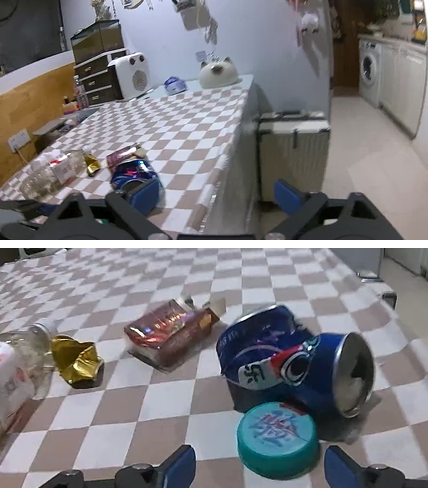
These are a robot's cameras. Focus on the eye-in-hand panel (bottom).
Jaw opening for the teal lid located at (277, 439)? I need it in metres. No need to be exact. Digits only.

0.05

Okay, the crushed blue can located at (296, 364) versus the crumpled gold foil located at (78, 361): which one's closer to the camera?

crushed blue can

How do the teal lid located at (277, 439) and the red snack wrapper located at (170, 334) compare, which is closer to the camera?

teal lid

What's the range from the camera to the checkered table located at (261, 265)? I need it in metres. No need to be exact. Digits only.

0.46

